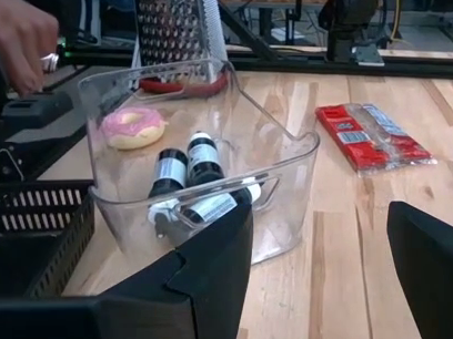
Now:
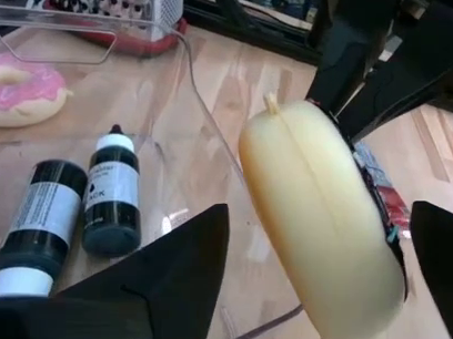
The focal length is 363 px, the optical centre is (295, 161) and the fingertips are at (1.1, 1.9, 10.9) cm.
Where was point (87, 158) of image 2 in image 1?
[185, 147]
